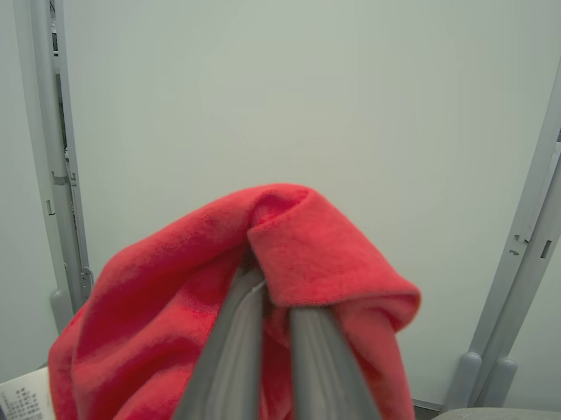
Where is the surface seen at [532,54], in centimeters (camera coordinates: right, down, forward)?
(39.2, -24.2, 44.4)

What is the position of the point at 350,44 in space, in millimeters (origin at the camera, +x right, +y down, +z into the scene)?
(118, -279, 484)

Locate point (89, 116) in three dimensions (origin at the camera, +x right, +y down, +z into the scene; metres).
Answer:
(-0.436, -0.213, 0.623)

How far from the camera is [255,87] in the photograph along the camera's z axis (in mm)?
538

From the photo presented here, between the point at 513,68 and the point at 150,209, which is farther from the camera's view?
the point at 150,209

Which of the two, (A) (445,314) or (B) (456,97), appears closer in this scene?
(B) (456,97)

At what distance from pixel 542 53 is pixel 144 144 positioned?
0.74m

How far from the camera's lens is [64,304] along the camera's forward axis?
64.8 cm

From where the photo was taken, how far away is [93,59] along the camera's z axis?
576mm

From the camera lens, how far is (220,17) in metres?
0.51

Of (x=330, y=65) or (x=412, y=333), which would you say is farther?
(x=412, y=333)

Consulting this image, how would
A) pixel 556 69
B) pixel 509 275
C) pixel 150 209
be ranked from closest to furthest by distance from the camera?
pixel 556 69 → pixel 509 275 → pixel 150 209

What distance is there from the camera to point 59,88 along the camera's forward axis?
1.983 feet

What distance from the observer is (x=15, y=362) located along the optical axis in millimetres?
561

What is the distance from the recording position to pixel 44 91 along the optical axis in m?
0.56

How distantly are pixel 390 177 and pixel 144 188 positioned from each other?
54.2 centimetres

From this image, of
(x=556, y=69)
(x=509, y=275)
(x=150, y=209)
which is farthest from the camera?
(x=150, y=209)

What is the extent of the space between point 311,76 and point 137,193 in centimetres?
47.6

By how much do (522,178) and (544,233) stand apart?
0.373 feet

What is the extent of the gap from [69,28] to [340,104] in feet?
1.93

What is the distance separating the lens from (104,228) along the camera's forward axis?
28.33 inches

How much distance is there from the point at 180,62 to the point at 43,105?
0.31 metres

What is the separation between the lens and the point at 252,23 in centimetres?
50.0
